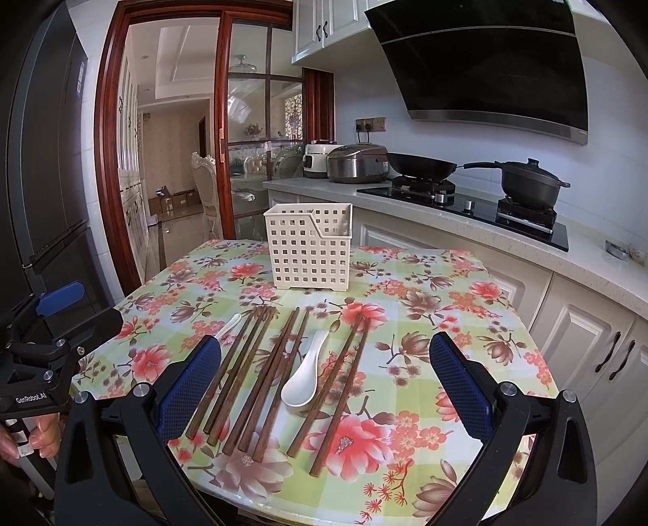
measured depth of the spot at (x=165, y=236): 329.1cm
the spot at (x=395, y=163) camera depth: 94.1cm
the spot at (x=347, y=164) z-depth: 119.0cm
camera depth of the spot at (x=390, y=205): 77.2cm
